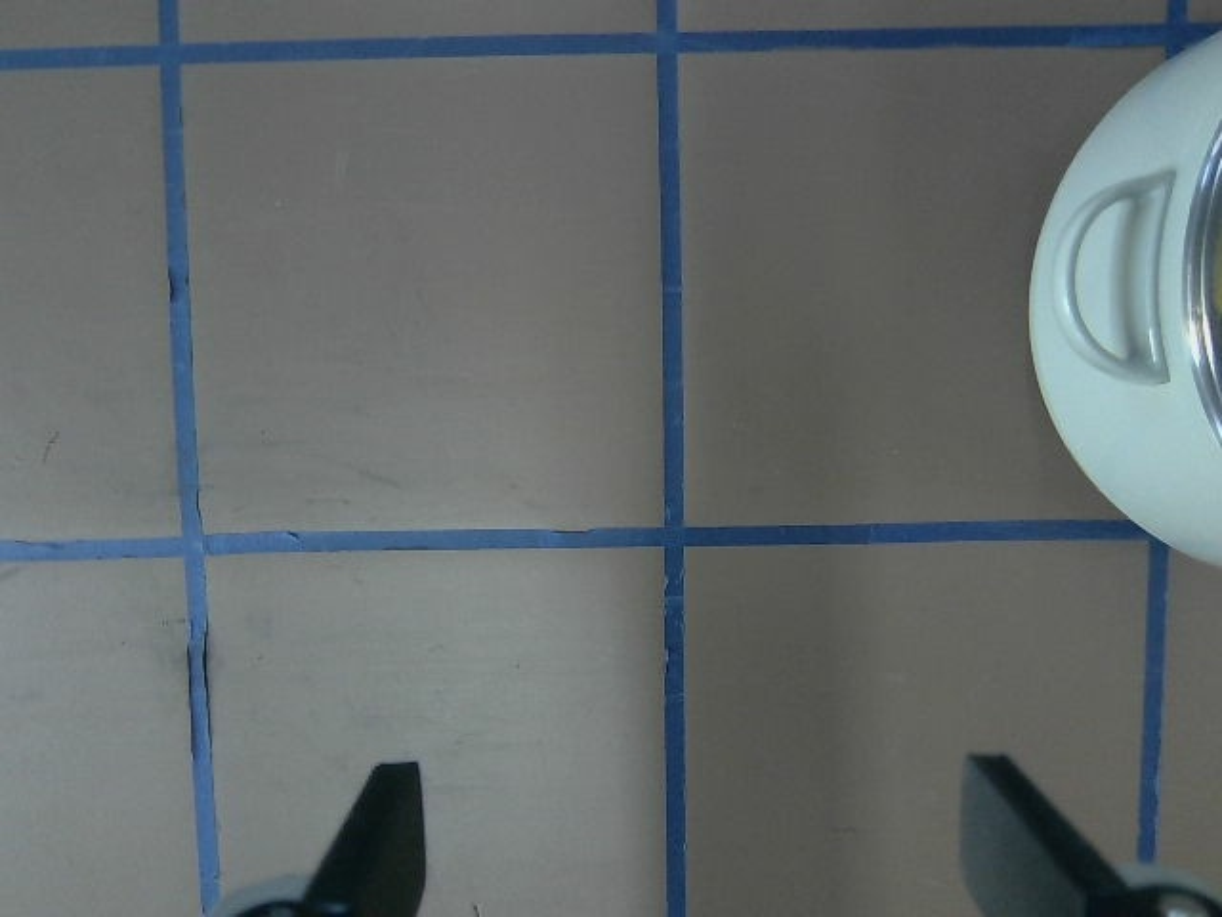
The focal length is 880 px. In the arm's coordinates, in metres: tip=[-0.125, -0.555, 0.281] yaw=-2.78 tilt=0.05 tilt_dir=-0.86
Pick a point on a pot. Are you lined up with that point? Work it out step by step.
Pot: pixel (1127, 276)
Going straight down, the gripper lands at: (651, 543)
Offset right in the picture ≈ 0.170 m
Offset up in the picture ≈ 0.113 m
Picture right, in the arm's axes = (cos(yaw), sin(yaw)) = (cos(-2.78), sin(-2.78)) = (-0.935, -0.354)
Picture up, in the arm's axes = (-sin(yaw), cos(yaw)) = (0.354, -0.935)
Move = offset right × picture right + offset up × picture up = 0.170 × (-0.935, -0.354) + 0.113 × (0.354, -0.935) = (-0.119, -0.166) m
Target = tip + move = (-0.125, -0.555) + (-0.119, -0.166) = (-0.244, -0.721) m
Distance to move = √((-0.119)² + (-0.166)²) = 0.204 m
Lined up (within 0.02 m)? 0.204 ≥ 0.02, so no
